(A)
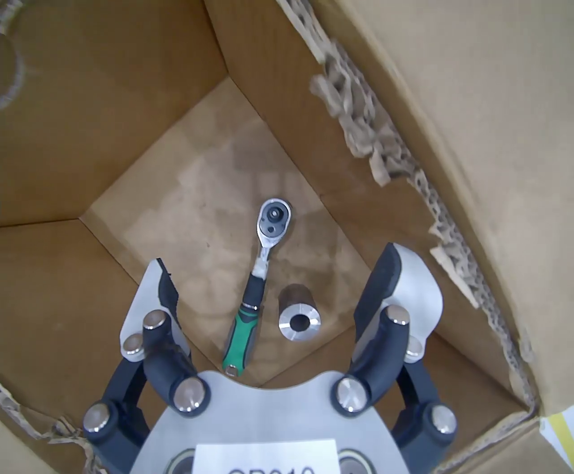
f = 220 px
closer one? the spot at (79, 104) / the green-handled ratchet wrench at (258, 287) The spot at (79, 104).
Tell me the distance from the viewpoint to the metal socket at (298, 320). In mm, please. Roughly 215 mm.
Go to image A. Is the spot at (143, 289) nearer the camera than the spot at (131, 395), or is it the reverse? The spot at (131, 395).
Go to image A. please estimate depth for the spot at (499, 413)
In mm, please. Roughly 109 mm.
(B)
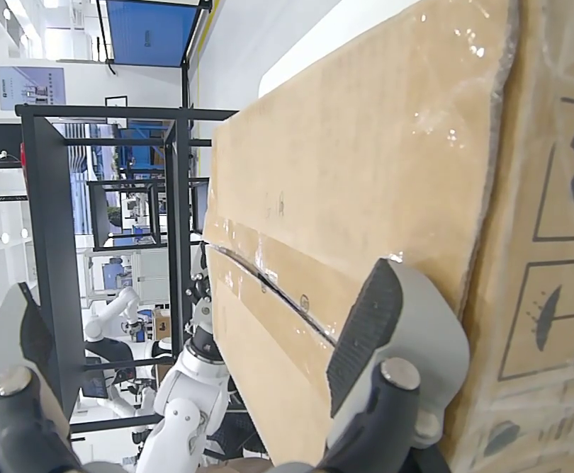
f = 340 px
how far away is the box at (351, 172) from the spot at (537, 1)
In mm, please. Roughly 68 mm.
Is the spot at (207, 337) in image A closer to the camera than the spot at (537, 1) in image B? No.
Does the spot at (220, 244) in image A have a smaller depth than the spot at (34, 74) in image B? Yes.
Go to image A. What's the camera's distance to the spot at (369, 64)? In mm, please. Roughly 66 mm.
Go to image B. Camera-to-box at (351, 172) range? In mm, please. Roughly 132 mm.
